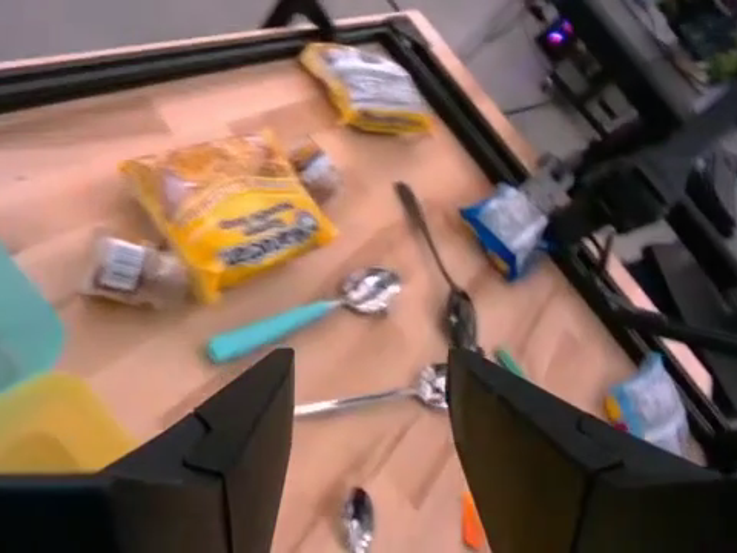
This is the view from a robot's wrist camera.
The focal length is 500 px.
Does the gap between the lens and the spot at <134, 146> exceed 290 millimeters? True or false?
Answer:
true
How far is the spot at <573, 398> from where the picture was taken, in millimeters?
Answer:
576
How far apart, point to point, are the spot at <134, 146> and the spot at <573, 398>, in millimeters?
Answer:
517
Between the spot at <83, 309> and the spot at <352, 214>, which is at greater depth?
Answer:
spot at <352, 214>
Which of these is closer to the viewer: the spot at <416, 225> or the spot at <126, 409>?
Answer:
spot at <126, 409>
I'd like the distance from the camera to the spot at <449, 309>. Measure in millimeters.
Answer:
497
